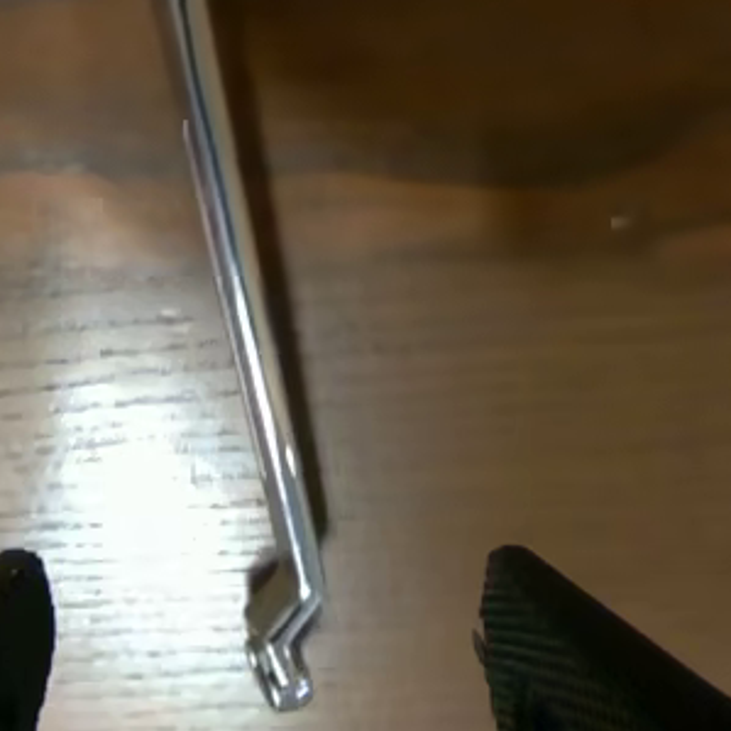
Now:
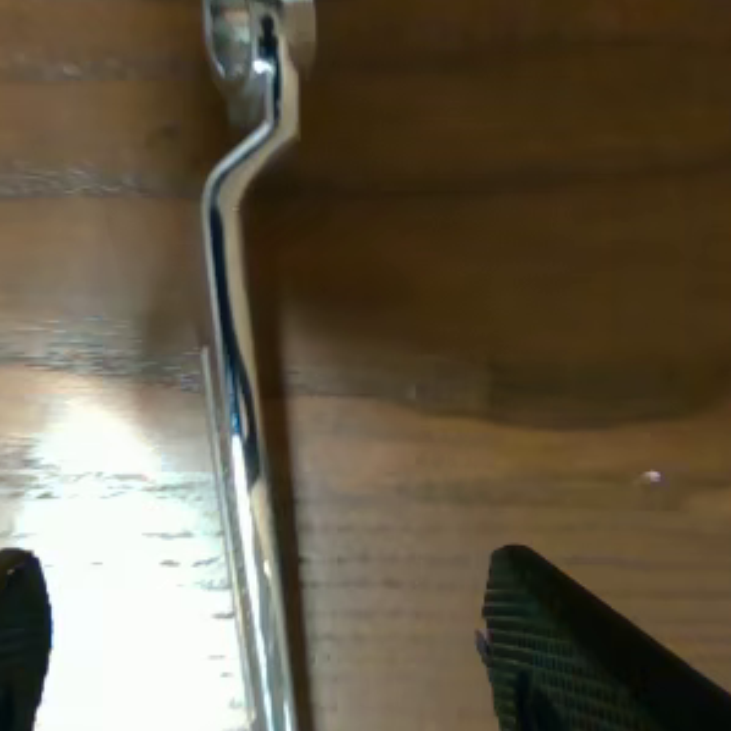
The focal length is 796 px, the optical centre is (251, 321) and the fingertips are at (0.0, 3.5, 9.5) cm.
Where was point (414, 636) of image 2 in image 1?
[405, 397]
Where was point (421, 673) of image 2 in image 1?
[415, 431]
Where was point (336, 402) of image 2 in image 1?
[313, 178]
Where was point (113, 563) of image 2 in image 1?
[124, 351]
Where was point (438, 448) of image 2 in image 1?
[412, 215]
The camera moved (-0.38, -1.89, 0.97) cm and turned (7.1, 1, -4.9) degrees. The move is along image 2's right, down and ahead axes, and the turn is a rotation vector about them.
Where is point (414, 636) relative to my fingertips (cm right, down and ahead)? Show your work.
Match in image 1: (405, 397)
Lens distortion: small
With the camera's turn undone = (405, 397) rotated by (-7.1, -1, 4.9) degrees = (382, 510)
Shift in y = 510 - 636 = -126 px
Pixels from centre = 510 - 321 = 189 px
Depth = (focal length * move down - pixels from centre * move ahead) / shift = (796 * (-1.89) - 189 * 0.97) / (-126) = (-1504.44 - 183.33) / (-126) = -1687.77 / (-126) = 13.4 cm
Right of the camera = (x - centre x) * depth / focal length = (414 - 251) * 13.4 / 796 = 2.7 cm
Down from the camera = (y - centre y) * depth / focal length = (636 - 321) * 13.4 / 796 = 5.3 cm
Offset = (right, down, depth) - fingertips = (2.7, 5.3, 13.4) - (0.0, 3.5, 9.5) = (2.7, 1.8, 3.9) cm
Between the fingers? no
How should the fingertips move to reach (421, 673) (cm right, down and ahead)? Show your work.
Match in image 1: (415, 431)
Lens distortion: small
With the camera's turn undone = (415, 431) rotated by (-7.1, -1, 4.9) degrees = (390, 547)
Shift in y = 547 - 673 = -126 px
Pixels from centre = 547 - 321 = 226 px
Depth = (focal length * move down - pixels from centre * move ahead) / shift = (796 * (-1.89) - 226 * 0.97) / (-126) = (-1504.44 - 219.22) / (-126) = -1723.66 / (-126) = 13.7 cm
Right of the camera = (x - centre x) * depth / focal length = (421 - 251) * 13.7 / 796 = 2.9 cm
Down from the camera = (y - centre y) * depth / focal length = (673 - 321) * 13.7 / 796 = 6.1 cm
Offset = (right, down, depth) - fingertips = (2.9, 6.1, 13.7) - (0.0, 3.5, 9.5) = (2.9, 2.6, 4.2) cm
Between the fingers? no
